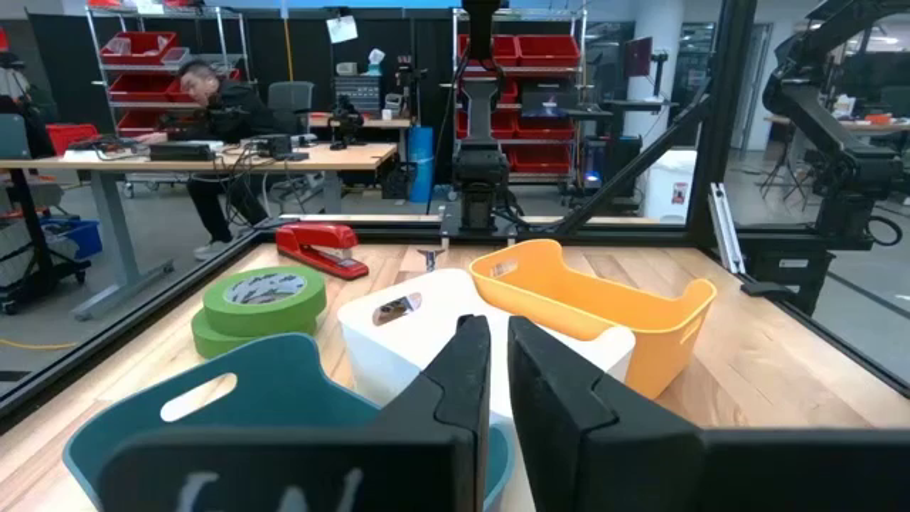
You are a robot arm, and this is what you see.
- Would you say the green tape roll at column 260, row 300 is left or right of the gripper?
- left
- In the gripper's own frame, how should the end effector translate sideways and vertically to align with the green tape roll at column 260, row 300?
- left: 8.2 inches and down: 5.4 inches
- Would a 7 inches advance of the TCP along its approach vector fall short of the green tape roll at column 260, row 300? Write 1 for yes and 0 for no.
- 1
